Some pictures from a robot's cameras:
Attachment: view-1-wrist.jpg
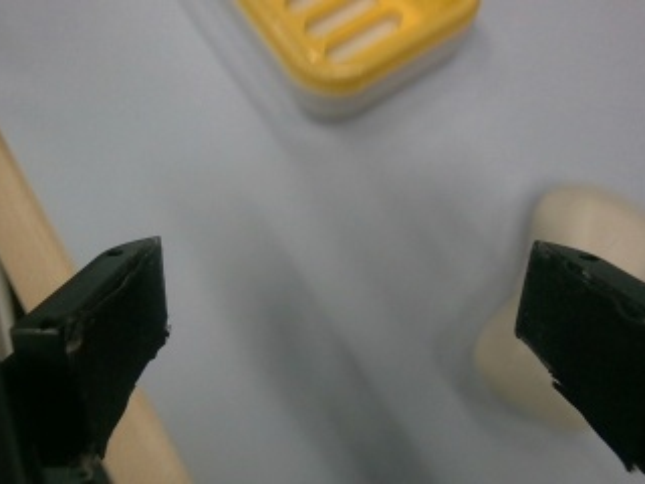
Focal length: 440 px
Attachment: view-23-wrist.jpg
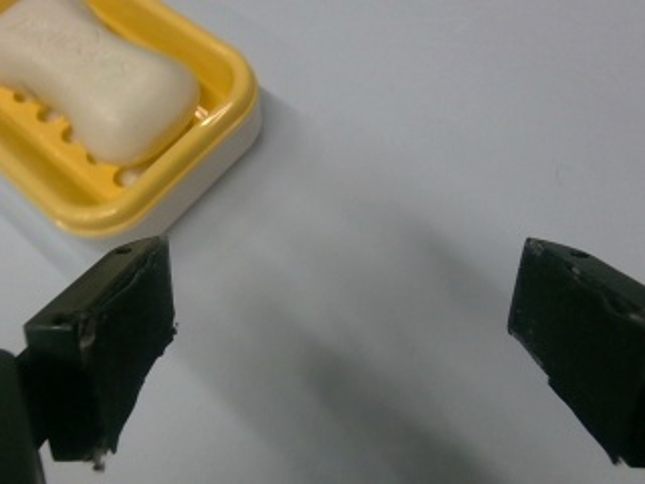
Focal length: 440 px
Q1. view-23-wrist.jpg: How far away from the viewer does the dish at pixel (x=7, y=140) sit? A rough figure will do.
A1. Approximately 17 cm.

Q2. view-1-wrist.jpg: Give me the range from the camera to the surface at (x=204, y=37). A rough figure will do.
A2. Approximately 22 cm.

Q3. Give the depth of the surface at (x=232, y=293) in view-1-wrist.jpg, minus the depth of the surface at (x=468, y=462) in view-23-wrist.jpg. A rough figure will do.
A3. 4 cm.

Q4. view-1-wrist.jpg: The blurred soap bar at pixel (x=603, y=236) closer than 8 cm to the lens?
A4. No.

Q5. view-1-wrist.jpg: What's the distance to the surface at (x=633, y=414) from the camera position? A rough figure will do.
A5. Approximately 7 cm.

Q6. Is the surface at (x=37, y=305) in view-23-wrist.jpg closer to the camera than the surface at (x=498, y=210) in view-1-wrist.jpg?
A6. Yes.

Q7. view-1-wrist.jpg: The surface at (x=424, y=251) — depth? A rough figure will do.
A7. Approximately 20 cm.

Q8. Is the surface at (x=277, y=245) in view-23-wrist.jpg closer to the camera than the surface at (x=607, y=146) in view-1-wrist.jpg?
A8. Yes.

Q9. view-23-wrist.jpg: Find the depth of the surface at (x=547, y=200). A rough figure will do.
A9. Approximately 19 cm.

